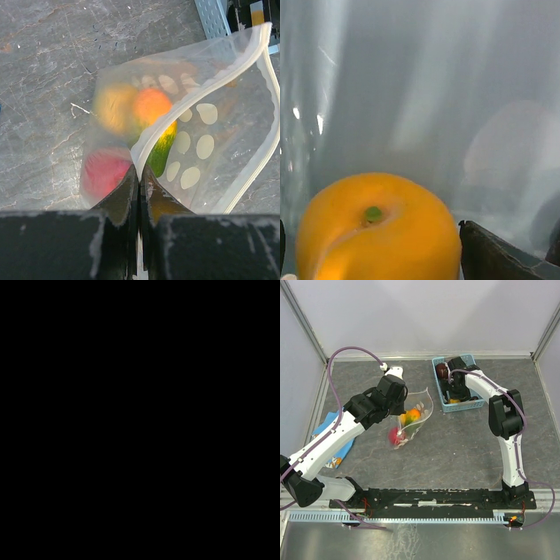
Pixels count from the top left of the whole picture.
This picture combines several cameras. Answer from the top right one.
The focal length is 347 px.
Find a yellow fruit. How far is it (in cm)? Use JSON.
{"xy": [377, 269], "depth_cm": 10.7}
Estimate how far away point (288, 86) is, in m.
0.135
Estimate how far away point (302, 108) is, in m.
0.138
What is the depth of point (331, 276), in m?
0.110
